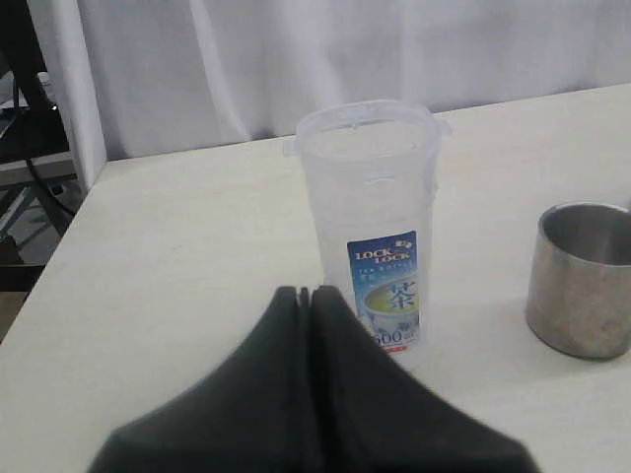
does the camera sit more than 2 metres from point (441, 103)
No.
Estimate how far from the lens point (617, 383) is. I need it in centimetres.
About 30.0 centimetres.
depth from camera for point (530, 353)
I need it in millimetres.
About 327 millimetres.
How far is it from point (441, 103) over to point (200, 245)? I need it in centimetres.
About 39.8 centimetres.
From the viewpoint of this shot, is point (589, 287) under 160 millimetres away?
No.
